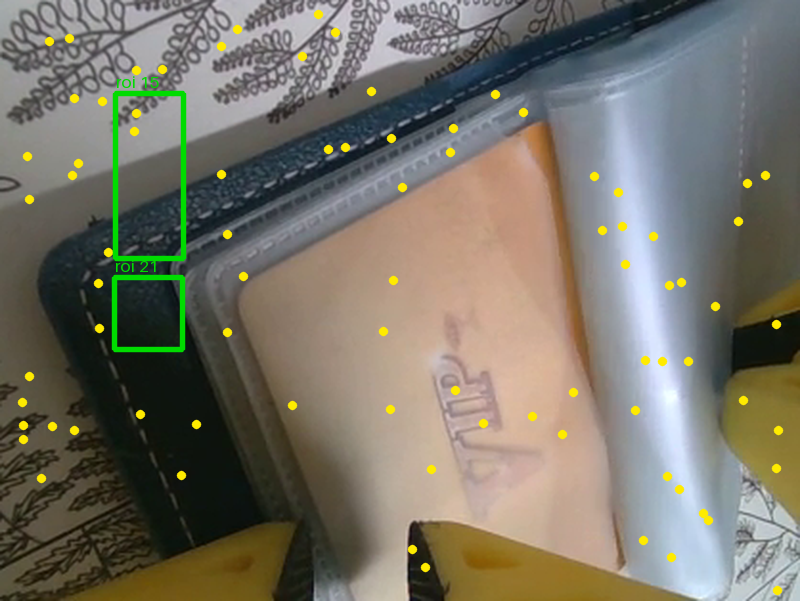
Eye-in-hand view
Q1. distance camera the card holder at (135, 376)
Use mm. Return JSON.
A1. {"estimate_mm": 79}

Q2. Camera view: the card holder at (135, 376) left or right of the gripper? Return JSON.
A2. {"estimate": "left"}

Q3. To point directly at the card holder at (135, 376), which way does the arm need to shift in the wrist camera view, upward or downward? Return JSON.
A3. {"estimate": "up"}

